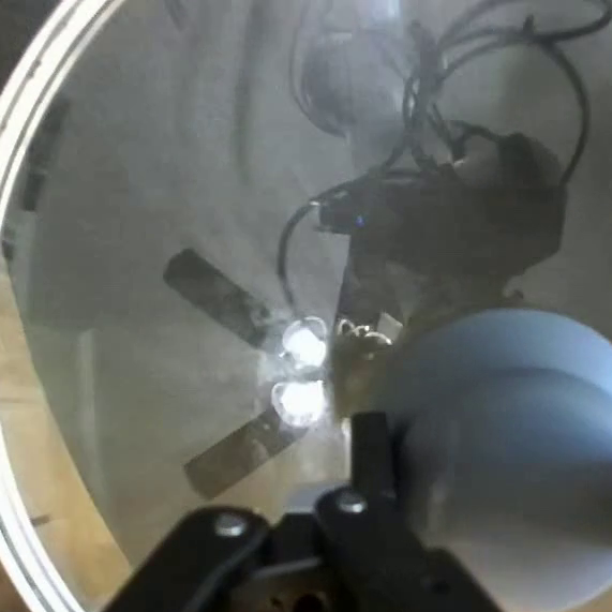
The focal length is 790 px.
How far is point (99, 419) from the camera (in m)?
0.207
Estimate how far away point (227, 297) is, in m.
0.200
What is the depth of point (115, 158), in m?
0.186
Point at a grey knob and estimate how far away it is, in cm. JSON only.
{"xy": [528, 513], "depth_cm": 14.2}
